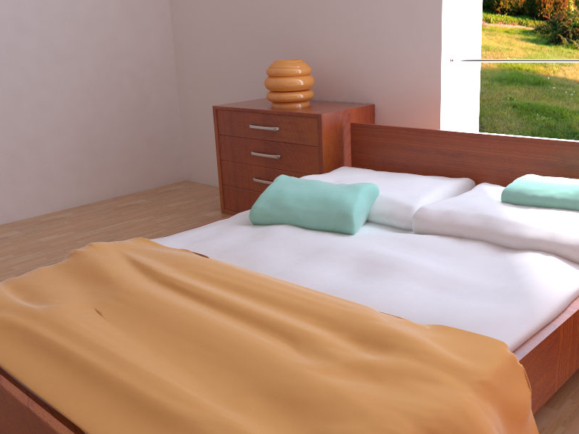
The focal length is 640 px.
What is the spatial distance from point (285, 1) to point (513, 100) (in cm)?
212

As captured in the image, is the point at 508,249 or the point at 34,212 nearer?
the point at 508,249

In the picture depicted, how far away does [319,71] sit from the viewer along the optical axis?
11.4ft

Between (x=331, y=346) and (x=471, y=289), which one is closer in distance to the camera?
(x=331, y=346)

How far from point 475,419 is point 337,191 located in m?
1.29

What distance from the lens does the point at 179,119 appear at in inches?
176

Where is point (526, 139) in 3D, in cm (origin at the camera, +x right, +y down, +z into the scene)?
(93, -30, 248)

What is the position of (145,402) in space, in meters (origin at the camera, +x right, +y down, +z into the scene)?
(-0.28, 0.36, 1.24)

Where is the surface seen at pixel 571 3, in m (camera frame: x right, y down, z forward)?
(1.96, -1.48, 4.36)

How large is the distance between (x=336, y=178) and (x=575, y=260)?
1.11 m

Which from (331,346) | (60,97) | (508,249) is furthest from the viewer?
(60,97)

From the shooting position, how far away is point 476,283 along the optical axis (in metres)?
1.78

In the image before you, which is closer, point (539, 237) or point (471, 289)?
point (471, 289)

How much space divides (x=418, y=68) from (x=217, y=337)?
6.60 feet

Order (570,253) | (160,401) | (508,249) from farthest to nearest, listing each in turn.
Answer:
(508,249)
(570,253)
(160,401)

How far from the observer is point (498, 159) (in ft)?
8.46

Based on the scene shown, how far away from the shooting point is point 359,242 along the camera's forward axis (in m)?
2.11

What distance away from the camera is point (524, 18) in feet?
15.0

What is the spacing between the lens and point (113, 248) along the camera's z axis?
2.12 m

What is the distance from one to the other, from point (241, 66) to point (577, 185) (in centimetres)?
235

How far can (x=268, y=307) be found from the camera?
162 cm

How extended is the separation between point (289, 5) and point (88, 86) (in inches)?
53.5

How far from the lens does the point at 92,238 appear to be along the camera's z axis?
337 centimetres
